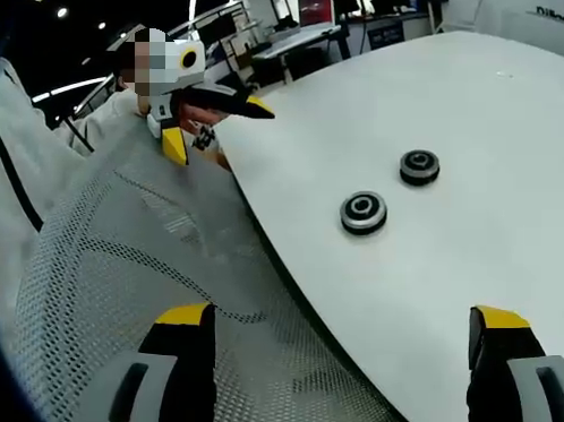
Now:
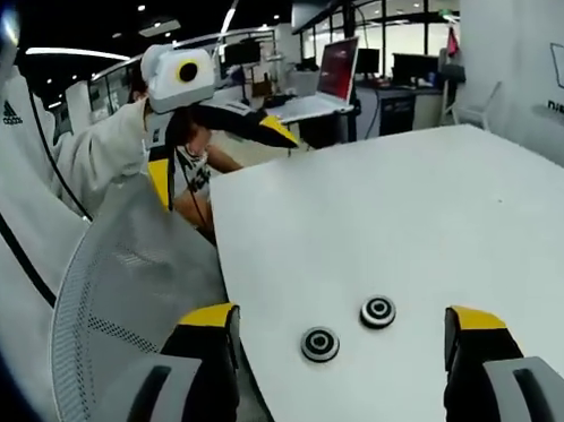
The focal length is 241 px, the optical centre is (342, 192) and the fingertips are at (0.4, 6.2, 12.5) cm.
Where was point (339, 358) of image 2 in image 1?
[387, 224]
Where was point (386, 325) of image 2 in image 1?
[431, 178]
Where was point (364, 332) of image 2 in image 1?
[407, 190]
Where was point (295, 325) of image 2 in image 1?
[328, 202]
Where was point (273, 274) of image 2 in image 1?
[295, 166]
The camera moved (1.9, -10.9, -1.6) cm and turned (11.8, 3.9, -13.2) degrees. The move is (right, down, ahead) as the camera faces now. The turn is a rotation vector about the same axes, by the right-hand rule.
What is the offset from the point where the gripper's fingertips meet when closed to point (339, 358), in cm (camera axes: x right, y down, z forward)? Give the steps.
In image 1: (387, 224)
Lens distortion: too large to triangulate
Depth by eye ≈ 22.7 cm
Right of the camera ≈ -0.4 cm
Down from the camera ≈ 18.9 cm
Offset = (right, down, depth) - fingertips = (-0.4, 18.9, 22.7) - (0.4, 6.2, 12.5) = (-0.8, 12.7, 10.2) cm
Between the fingers? no
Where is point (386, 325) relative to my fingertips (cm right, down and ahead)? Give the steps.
In image 1: (431, 178)
Lens distortion: too large to triangulate
Depth by eye ≈ 25.6 cm
Right of the camera ≈ 5.3 cm
Down from the camera ≈ 16.1 cm
Offset = (right, down, depth) - fingertips = (5.3, 16.1, 25.6) - (0.4, 6.2, 12.5) = (4.9, 9.9, 13.1) cm
Between the fingers? no
